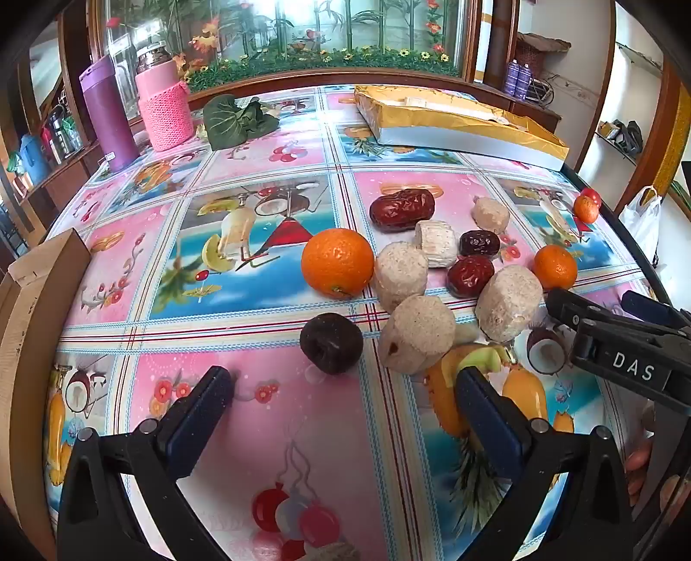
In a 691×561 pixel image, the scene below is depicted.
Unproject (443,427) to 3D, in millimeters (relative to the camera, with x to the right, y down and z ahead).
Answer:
(43, 60, 99)

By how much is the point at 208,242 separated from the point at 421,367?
15.8 cm

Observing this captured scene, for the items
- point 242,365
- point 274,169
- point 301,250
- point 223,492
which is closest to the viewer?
point 223,492

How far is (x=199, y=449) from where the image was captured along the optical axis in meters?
0.070

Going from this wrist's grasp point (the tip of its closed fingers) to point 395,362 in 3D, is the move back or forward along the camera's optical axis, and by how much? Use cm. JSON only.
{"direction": "back", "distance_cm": 2.1}

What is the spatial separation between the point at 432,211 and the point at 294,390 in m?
0.136

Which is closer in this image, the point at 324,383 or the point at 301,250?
the point at 324,383

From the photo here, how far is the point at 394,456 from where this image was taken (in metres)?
0.093

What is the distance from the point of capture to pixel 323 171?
21.8cm

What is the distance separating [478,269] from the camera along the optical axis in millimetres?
132

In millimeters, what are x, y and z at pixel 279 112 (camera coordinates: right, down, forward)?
(-106, -291, 356)

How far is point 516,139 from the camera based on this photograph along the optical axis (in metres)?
0.234

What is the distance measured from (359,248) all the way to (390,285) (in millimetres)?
22

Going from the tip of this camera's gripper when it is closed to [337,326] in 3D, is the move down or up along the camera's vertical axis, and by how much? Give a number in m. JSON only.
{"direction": "up", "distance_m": 0.020}

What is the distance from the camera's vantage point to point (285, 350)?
12.2cm

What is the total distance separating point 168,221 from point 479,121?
0.327 meters

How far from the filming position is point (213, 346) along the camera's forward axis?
12.3 centimetres

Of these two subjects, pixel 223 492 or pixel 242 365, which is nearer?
pixel 223 492

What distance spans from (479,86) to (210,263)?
1.505 metres

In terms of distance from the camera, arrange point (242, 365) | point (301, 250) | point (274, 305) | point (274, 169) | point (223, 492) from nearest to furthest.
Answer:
point (223, 492) → point (242, 365) → point (274, 305) → point (301, 250) → point (274, 169)

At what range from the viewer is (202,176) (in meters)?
0.231

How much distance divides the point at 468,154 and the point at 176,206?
32.0cm

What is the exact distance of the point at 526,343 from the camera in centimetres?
12.1

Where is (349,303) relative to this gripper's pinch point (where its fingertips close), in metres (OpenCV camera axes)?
(0.003, -0.028, 0.008)

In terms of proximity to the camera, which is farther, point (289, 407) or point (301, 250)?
point (301, 250)

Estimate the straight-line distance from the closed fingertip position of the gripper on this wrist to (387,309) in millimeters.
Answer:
33

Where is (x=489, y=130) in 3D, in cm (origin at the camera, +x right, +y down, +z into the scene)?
(16.7, -18.2, 22.9)
